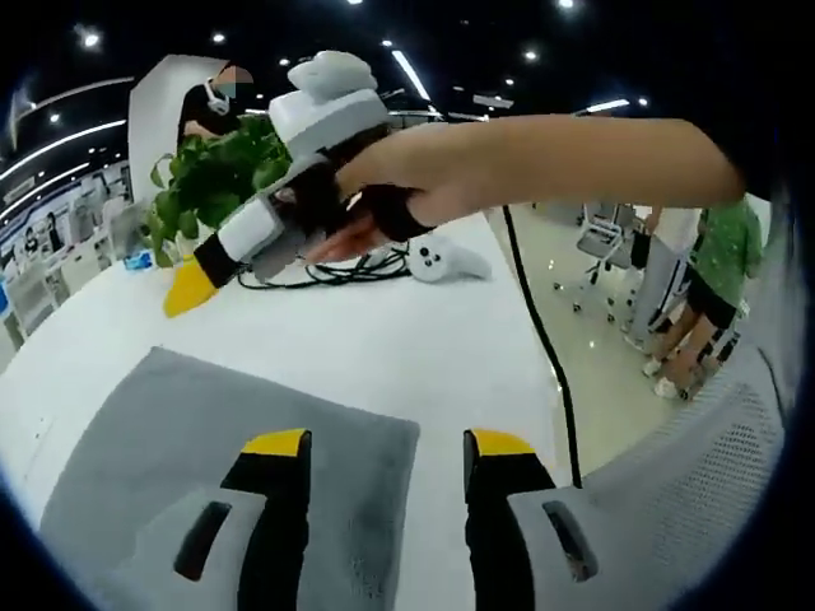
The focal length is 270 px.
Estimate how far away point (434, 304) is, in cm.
36.2
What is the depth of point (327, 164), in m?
0.131
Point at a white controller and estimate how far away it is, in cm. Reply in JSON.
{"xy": [437, 260], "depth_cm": 40.9}
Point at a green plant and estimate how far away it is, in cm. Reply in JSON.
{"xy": [217, 172], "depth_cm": 33.4}
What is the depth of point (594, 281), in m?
1.925
